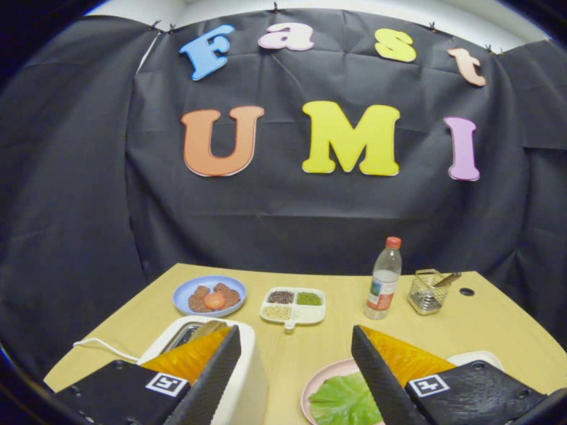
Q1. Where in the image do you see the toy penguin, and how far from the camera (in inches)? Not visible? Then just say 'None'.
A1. None

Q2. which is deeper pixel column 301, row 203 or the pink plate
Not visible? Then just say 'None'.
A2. pixel column 301, row 203

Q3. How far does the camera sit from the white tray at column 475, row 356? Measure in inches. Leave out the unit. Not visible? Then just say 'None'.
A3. 10.1

